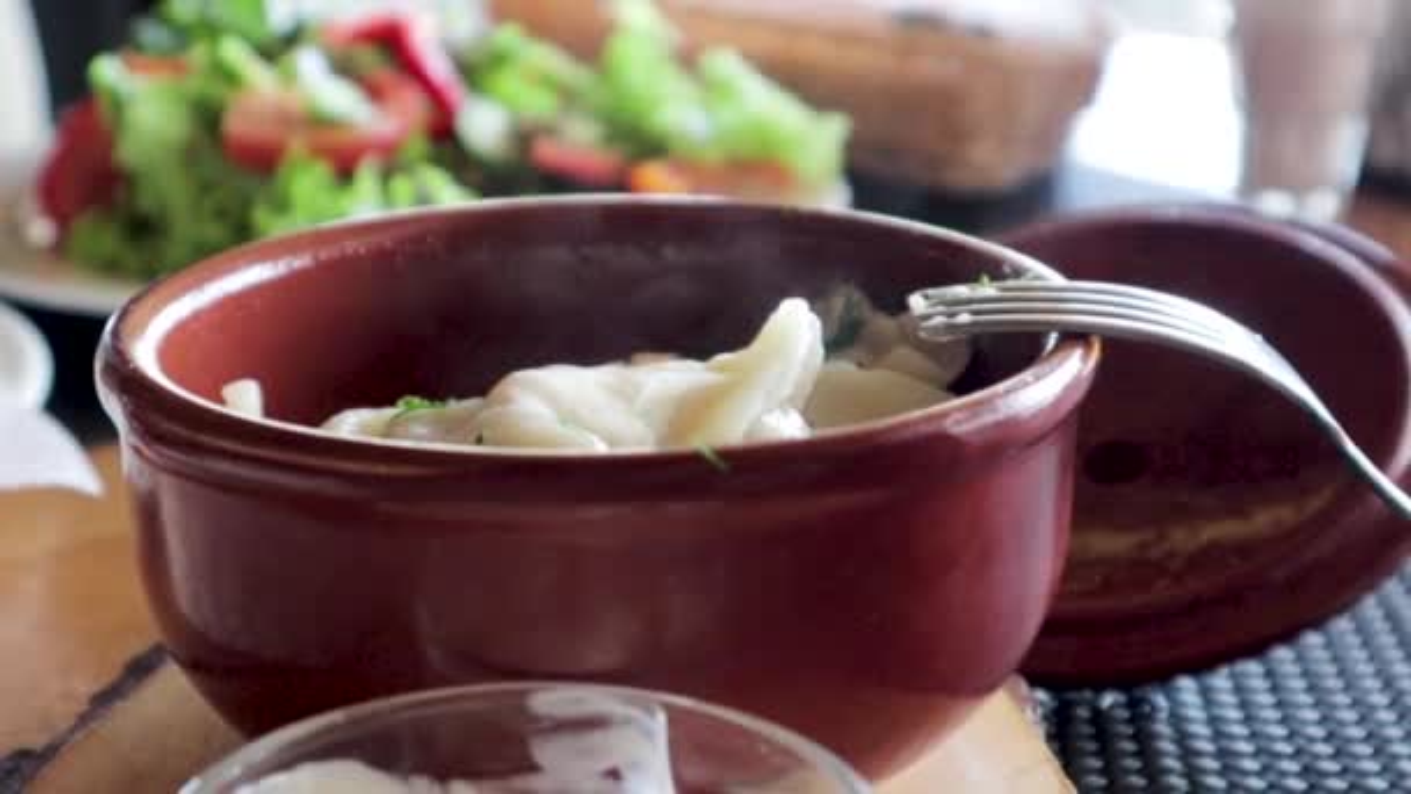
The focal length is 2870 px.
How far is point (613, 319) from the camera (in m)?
0.511
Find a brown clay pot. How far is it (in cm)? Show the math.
Position in the image: (585, 539)
Endpoints: (126, 435), (1066, 518)
Apparent span = √((1066 - 126)² + (518 - 435)²) = 944 px
Real span ≈ 13.7 cm
Depth = focal length · real span / apparent span = 2870 · 13.7 / 944 = 41.7 cm
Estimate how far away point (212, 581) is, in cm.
42.4
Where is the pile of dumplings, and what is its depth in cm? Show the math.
Position in the image: (692, 393)
Endpoints: (233, 407), (964, 358)
Apparent span = √((964 - 233)² + (407 - 358)²) = 733 px
Real span ≈ 11.4 cm
Depth = focal length · real span / apparent span = 2870 · 11.4 / 733 = 44.6 cm
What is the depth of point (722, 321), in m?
0.511
